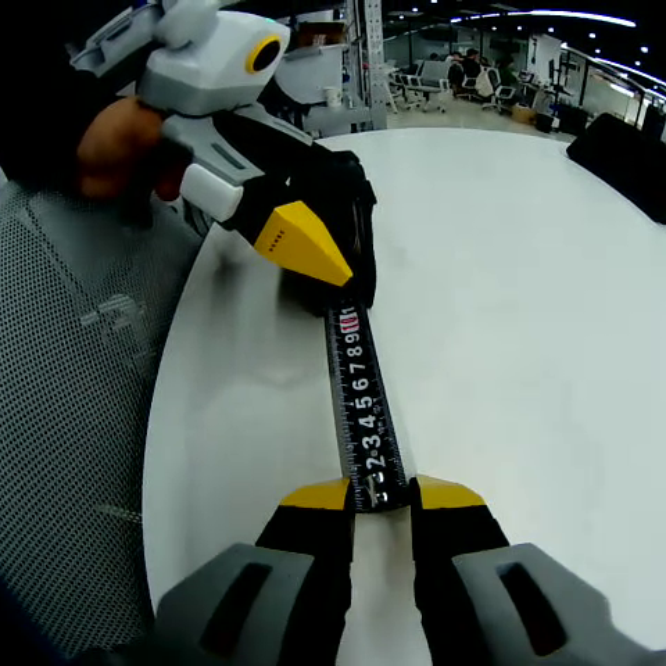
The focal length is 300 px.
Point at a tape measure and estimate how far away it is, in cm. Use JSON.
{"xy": [366, 436], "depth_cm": 12.5}
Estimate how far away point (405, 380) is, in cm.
15.4
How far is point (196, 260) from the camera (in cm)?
23.9
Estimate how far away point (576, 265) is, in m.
0.200
